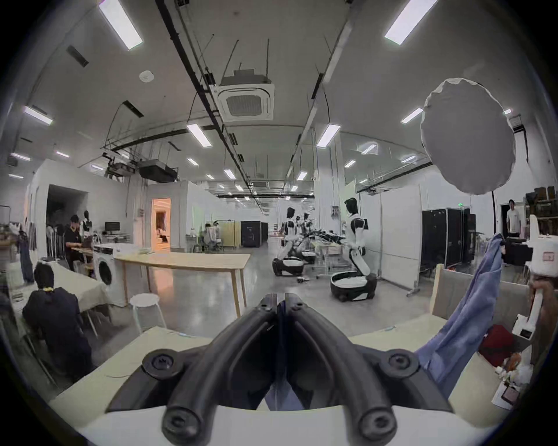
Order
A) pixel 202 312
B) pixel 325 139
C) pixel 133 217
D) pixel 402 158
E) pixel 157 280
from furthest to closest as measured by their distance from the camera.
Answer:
1. pixel 402 158
2. pixel 133 217
3. pixel 325 139
4. pixel 157 280
5. pixel 202 312

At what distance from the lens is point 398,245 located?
2.439m

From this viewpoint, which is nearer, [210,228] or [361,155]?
[210,228]

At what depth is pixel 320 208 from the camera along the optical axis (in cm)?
578.7

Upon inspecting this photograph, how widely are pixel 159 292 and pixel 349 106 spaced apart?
7199 mm

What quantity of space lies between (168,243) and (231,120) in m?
5.929

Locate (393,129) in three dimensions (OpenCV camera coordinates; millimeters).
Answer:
(4781, -3932, 5122)

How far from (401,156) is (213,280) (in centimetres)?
990.9

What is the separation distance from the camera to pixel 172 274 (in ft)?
11.265

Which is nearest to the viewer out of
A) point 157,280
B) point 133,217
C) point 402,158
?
point 157,280

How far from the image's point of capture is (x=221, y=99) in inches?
85.79

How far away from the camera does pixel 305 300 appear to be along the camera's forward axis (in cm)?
235.2

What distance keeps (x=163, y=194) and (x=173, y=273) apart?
4280 mm

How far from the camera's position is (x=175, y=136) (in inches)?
230.95

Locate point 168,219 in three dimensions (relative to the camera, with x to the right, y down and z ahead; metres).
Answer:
(-4.789, -0.176, 6.162)

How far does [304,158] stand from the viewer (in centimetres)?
731.5

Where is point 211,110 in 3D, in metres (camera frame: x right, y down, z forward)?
(-1.625, -2.731, 3.156)

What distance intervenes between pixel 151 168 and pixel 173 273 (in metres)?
4.024

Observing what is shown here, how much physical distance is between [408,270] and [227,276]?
375.2 centimetres

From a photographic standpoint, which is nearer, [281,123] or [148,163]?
[148,163]

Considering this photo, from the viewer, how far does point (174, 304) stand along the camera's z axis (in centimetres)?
198.5

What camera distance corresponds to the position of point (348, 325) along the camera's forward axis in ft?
5.051
